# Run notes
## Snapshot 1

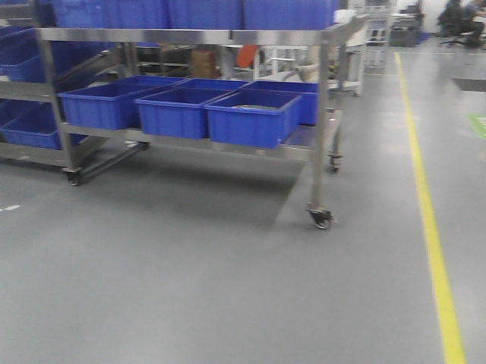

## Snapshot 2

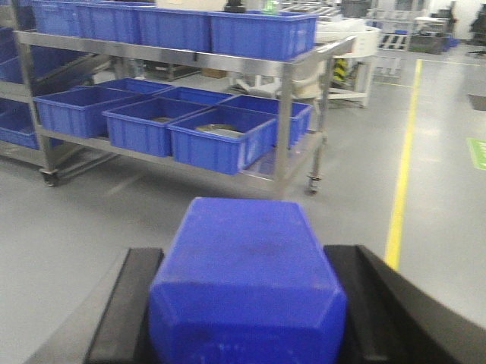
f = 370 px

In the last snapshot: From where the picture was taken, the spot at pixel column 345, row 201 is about 2.26 m away.
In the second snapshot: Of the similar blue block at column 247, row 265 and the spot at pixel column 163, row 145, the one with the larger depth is the spot at pixel column 163, row 145.
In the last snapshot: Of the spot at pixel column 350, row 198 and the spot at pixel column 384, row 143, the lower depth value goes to the spot at pixel column 350, row 198.
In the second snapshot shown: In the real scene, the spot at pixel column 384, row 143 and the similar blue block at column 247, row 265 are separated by 3.28 m, point to point.
